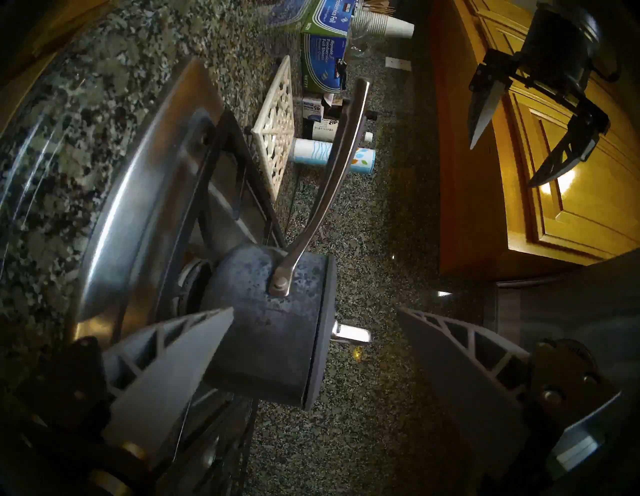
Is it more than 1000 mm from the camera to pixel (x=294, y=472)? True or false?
false
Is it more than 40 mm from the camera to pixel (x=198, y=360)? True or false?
true
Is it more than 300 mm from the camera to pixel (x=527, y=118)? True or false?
true
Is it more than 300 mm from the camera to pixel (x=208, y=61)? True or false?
false
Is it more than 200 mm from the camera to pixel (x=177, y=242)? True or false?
false
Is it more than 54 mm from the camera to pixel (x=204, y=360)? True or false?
true
